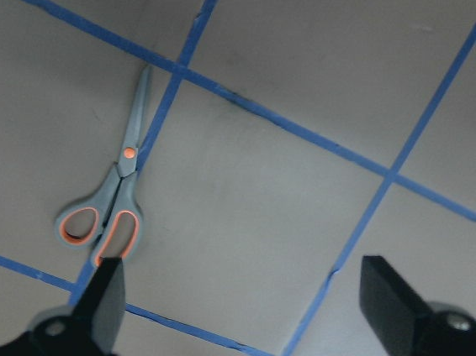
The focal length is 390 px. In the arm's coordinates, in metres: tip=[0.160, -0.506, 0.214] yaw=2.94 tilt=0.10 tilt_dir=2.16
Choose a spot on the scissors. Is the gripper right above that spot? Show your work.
Scissors: pixel (112, 201)
Going straight down, the gripper lands at: (205, 174)
Gap right in the image ≈ -0.090 m
Gap up in the image ≈ -0.021 m
Image right, in the arm's axes = (cos(yaw), sin(yaw)) = (cos(2.94), sin(2.94)) = (-0.980, 0.200)
Image up, in the arm's axes = (-sin(yaw), cos(yaw)) = (-0.200, -0.980)
Move = gap right × image right + gap up × image up = -0.090 × (-0.980, 0.200) + (-0.021) × (-0.200, -0.980) = (0.092, 0.003) m
Goal = tip + move = (0.160, -0.506) + (0.092, 0.003) = (0.252, -0.503) m
Length of the move = √(0.092² + 0.003²) = 0.092 m
Lined up (within 0.02 m)? 0.092 ≥ 0.02, so no
